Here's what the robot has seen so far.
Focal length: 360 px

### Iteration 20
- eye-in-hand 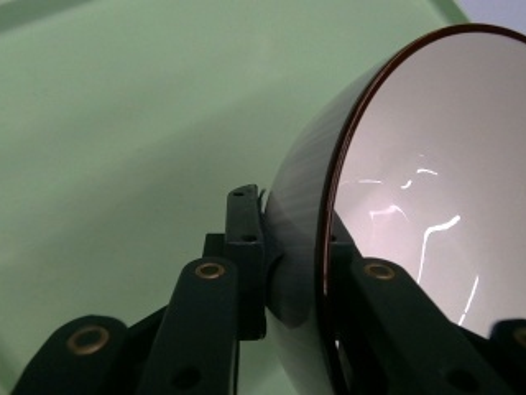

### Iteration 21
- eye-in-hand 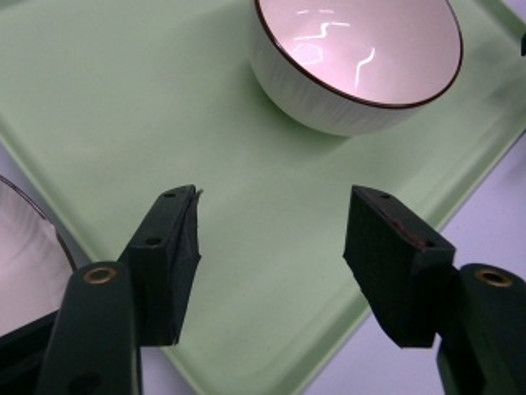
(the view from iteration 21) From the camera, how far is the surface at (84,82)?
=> Roughly 19.3cm from the viewpoint.
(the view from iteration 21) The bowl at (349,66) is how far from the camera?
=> Roughly 23.6cm.
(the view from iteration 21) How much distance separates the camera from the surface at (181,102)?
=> I'd estimate 20.8cm.
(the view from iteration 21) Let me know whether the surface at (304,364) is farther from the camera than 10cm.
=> Yes
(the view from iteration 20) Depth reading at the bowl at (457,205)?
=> Maybe 17.1cm.
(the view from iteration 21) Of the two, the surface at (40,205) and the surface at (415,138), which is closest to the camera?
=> The surface at (40,205) is nearer the lens.
